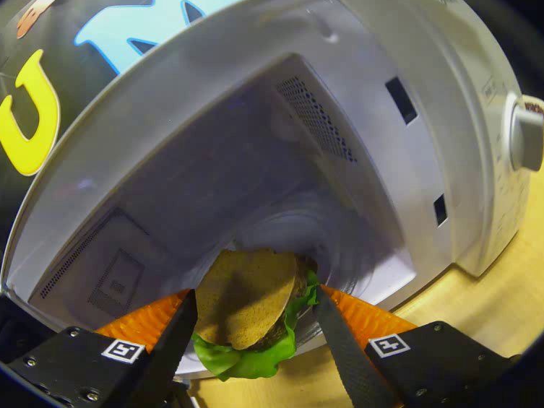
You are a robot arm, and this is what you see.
Q1. Compute the depth of the point at (386, 320) in camera coordinates. Measure in inches.
A1. 3.7 inches.

Q2. How far back from the point at (147, 341) is the point at (428, 322) along the optical axis? Measure in inches.
A2. 1.8 inches.

Q3. Which is the far one, the point at (100, 82) or the point at (322, 363)?
A3. The point at (100, 82).

